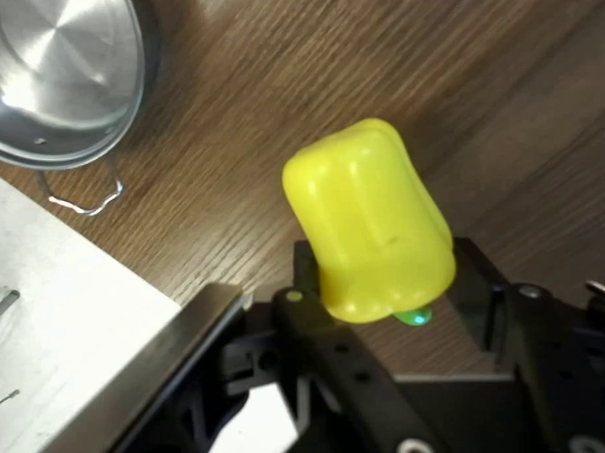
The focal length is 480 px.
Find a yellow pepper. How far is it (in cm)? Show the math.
Pixel: (373, 221)
Edge pixels: (311, 249), (438, 207)
Apparent span = sqrt((438 - 311)^2 + (249 - 207)^2) = 134 px
Real span ≈ 4.6 cm
Distance = focal length * real span / apparent span = 480 * 4.6 / 134 = 16.5 cm
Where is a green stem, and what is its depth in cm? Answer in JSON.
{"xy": [416, 317], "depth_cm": 16.4}
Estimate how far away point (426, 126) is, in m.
0.212
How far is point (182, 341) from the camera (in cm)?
10.5
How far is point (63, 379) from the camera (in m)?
1.432
